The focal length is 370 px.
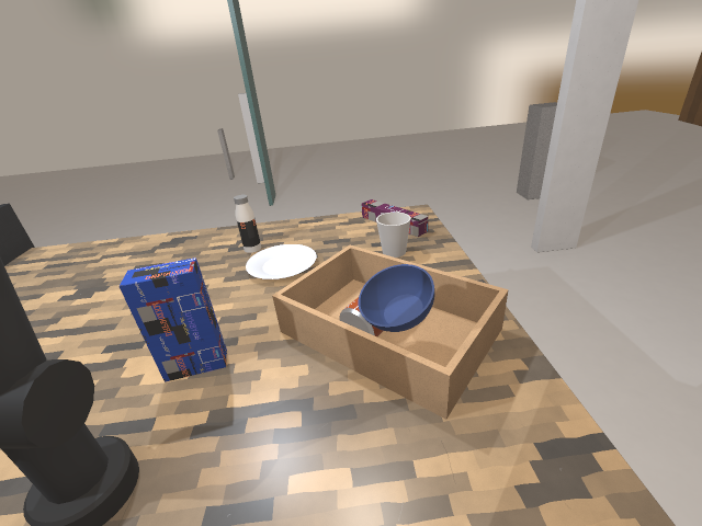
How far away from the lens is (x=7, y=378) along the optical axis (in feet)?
0.973

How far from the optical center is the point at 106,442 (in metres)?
0.417

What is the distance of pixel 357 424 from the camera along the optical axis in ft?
1.477

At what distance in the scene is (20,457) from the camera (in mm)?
323

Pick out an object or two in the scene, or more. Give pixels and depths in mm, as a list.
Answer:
- bottle [247, 225]: 849 mm
- plate [281, 261]: 824 mm
- bowl [397, 298]: 555 mm
- cup [394, 233]: 766 mm

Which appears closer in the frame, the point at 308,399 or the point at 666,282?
the point at 308,399

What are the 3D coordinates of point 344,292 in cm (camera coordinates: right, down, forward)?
(-1.2, 5.6, 69.9)

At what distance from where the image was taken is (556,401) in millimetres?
455

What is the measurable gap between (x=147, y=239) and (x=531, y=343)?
0.968 metres

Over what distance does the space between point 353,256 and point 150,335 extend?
1.195ft

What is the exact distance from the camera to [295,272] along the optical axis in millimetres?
760

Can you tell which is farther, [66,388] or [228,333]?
[228,333]

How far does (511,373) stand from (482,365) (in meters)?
0.039

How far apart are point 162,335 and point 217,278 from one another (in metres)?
0.296

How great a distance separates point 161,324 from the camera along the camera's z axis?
493 mm

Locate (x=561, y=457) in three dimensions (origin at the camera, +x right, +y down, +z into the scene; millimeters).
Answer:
(227, 211, 395)

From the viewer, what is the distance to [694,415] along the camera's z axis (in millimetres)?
1081

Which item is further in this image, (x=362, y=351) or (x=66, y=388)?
(x=362, y=351)
